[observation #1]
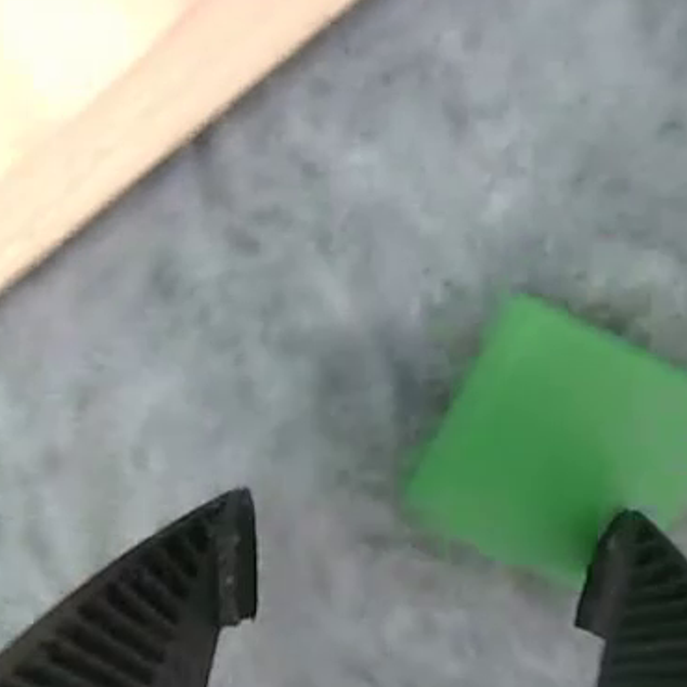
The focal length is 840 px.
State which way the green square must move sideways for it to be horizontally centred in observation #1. Left.
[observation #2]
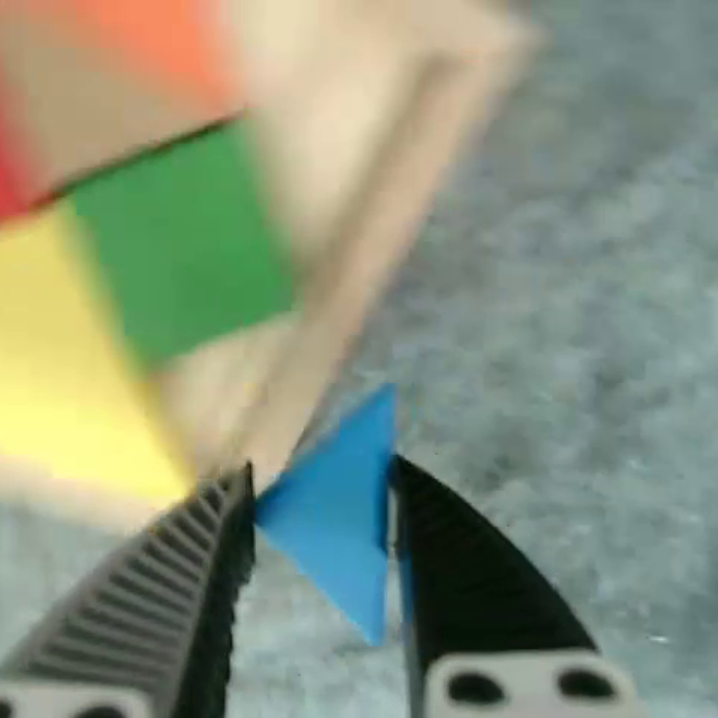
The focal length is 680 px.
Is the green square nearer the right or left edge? Left.
